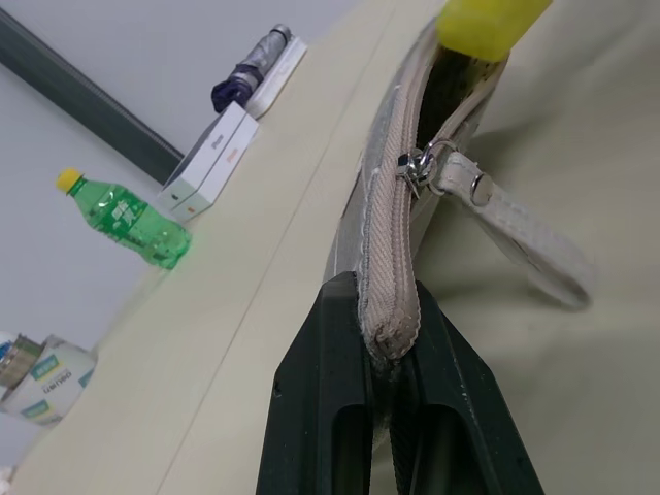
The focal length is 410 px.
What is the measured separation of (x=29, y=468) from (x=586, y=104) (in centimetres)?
57.8

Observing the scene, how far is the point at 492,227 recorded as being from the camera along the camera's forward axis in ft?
0.312

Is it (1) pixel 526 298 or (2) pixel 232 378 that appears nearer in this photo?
(1) pixel 526 298

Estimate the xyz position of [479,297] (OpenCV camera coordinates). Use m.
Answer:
(0.052, 0.016, 0.143)

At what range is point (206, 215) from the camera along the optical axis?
53.0cm

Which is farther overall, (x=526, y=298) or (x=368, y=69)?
(x=368, y=69)

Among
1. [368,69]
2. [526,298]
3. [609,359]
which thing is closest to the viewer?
[609,359]

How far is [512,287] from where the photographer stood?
5.38 inches

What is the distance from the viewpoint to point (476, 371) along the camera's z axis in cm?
6.3

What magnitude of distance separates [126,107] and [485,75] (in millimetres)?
938

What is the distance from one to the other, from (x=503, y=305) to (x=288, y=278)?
16.0 centimetres

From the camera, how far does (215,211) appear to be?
512 millimetres

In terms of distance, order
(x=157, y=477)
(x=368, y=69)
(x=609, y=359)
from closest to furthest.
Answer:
(x=609, y=359), (x=157, y=477), (x=368, y=69)

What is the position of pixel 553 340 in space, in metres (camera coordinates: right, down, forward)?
(0.064, 0.026, 0.116)

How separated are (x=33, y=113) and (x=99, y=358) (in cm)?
59.2

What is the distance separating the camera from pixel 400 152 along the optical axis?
0.296 ft

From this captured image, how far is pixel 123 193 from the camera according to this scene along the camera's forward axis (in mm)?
466

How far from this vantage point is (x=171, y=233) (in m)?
0.491

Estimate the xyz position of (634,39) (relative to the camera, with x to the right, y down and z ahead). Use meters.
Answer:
(0.126, -0.088, 0.166)

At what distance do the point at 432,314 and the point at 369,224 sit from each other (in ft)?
0.067

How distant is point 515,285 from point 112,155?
0.951 metres

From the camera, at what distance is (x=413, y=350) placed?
0.214ft

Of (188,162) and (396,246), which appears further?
(188,162)
